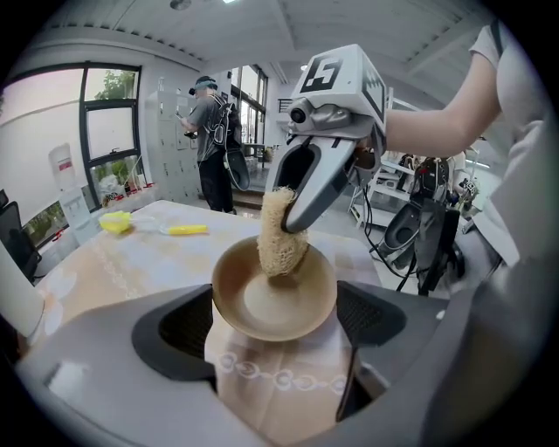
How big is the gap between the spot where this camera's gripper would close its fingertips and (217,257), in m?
0.119

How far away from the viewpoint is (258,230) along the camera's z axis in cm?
25.5

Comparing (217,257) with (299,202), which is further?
(217,257)

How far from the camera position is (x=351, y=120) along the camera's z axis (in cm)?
10.8

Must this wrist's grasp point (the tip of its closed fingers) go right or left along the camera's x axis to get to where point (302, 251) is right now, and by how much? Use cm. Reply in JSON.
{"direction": "right", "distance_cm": 2.3}

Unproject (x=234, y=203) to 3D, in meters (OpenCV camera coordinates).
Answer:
(-0.730, -0.291, 2.296)

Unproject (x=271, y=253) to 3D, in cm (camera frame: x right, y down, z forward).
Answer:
(-0.4, 3.6, 13.6)

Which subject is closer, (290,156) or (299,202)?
(299,202)

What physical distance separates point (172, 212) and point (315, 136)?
35.3 centimetres

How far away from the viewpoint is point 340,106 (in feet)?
0.354

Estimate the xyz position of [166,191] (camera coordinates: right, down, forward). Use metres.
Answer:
(-1.724, -0.451, 1.710)

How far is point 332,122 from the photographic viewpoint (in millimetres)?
114

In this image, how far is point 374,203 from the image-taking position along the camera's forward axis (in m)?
2.272

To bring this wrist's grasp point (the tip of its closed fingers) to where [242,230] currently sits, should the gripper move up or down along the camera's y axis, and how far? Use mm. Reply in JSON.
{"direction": "up", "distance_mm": 32}

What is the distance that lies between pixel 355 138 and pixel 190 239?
0.908 ft

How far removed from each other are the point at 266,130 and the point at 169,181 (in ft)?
20.564

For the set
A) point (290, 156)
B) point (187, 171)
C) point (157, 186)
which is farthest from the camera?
point (187, 171)

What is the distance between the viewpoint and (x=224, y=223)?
265 millimetres

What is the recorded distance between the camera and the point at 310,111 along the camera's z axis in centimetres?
11.9

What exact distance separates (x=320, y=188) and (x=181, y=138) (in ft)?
8.318

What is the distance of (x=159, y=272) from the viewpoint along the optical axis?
0.141 m

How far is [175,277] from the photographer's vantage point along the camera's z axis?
14.2cm

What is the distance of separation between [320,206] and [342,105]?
11.7 cm

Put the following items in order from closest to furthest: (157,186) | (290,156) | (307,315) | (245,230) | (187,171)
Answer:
(307,315) → (290,156) → (245,230) → (157,186) → (187,171)

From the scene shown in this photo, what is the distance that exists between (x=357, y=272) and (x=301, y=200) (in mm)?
152

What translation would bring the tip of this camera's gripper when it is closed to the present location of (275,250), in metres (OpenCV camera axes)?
(-0.007, -0.022, 0.025)

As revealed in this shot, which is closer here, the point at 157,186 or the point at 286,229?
the point at 286,229
